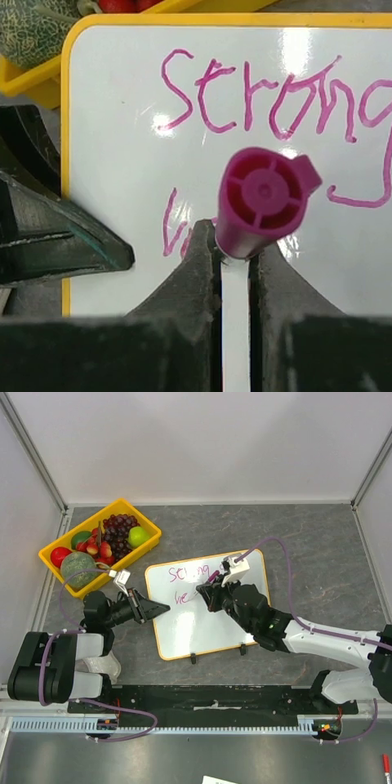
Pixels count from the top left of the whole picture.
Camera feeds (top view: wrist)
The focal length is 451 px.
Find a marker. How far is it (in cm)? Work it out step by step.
Location: (265, 198)
Endpoints: (218, 197), (304, 213)
Apparent span = sqrt((304 - 218)**2 + (213 - 197)**2) = 87 px
True span ~ 1.3 cm
Depth = focal length * true span / apparent span = 451 * 1.3 / 87 = 6.7 cm
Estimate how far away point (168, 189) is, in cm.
22.9
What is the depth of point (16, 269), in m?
0.256
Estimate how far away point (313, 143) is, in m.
0.191
